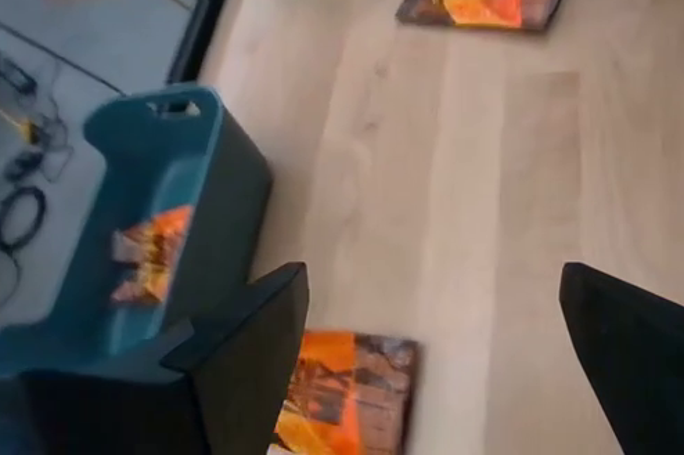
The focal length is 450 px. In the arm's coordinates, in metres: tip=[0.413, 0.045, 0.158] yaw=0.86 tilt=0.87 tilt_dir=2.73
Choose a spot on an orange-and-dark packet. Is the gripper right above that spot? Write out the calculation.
Orange-and-dark packet: pixel (341, 389)
Going straight down, the gripper lands at: (511, 370)
Offset right in the picture ≈ -0.096 m
Offset up in the picture ≈ -0.008 m
Picture right, in the arm's axes = (cos(yaw), sin(yaw)) = (cos(0.86), sin(0.86)) = (0.652, 0.758)
Picture up, in the arm's axes = (-sin(yaw), cos(yaw)) = (-0.758, 0.652)
Move = offset right × picture right + offset up × picture up = -0.096 × (0.652, 0.758) + (-0.008) × (-0.758, 0.652) = (-0.057, -0.078) m
New position = tip + move = (0.413, 0.045) + (-0.057, -0.078) = (0.356, -0.033) m
Length of the move = √((-0.057)² + (-0.078)²) = 0.097 m
Lined up (within 0.02 m)? 0.097 ≥ 0.02, so no
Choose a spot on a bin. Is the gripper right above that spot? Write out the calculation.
Bin: pixel (240, 186)
Going straight down, the gripper lands at: (511, 370)
Offset right in the picture ≈ -0.163 m
Offset up in the picture ≈ 0.124 m
Picture right, in the arm's axes = (cos(yaw), sin(yaw)) = (cos(0.86), sin(0.86)) = (0.652, 0.758)
Picture up, in the arm's axes = (-sin(yaw), cos(yaw)) = (-0.758, 0.652)
Move = offset right × picture right + offset up × picture up = -0.163 × (0.652, 0.758) + 0.124 × (-0.758, 0.652) = (-0.200, -0.043) m
New position = tip + move = (0.413, 0.045) + (-0.200, -0.043) = (0.213, 0.002) m
Length of the move = √((-0.200)² + (-0.043)²) = 0.205 m
Lined up (within 0.02 m)? 0.205 ≥ 0.02, so no
